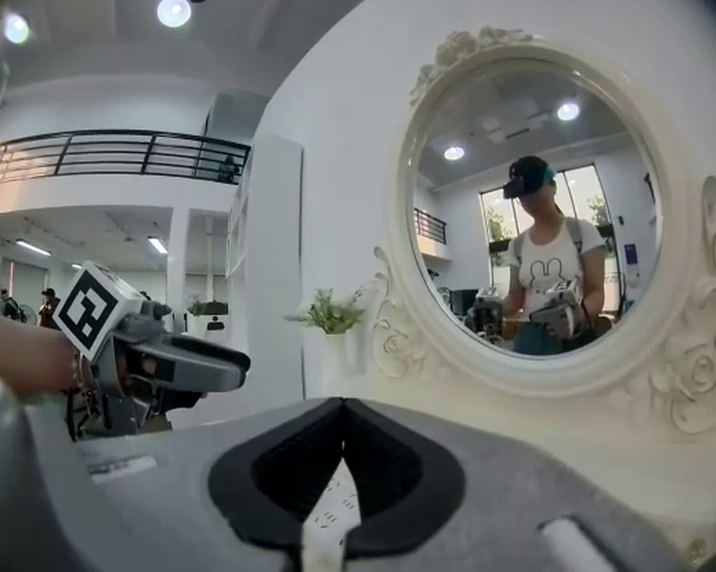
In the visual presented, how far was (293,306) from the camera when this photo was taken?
3.005ft

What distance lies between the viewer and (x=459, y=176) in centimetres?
37.8

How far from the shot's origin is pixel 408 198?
1.500ft

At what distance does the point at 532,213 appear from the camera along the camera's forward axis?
0.280 metres

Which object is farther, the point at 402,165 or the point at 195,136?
the point at 195,136

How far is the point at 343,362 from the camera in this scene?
0.516 meters

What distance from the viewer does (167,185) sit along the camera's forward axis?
2.106m

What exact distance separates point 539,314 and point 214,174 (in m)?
4.639

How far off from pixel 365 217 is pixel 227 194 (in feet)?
10.157

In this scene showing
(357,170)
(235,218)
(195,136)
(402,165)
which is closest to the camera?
(402,165)

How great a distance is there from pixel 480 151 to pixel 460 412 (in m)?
0.488

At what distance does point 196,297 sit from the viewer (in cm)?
120.5

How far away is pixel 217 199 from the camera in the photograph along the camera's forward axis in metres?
2.566

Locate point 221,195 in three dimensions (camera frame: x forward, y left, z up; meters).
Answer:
(2.605, 1.991, 1.362)

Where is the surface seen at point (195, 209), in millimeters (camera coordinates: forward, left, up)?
(2373, 2261, 1105)

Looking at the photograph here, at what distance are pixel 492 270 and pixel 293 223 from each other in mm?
869

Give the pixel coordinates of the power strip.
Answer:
[329, 511]

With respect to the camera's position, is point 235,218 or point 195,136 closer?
point 235,218
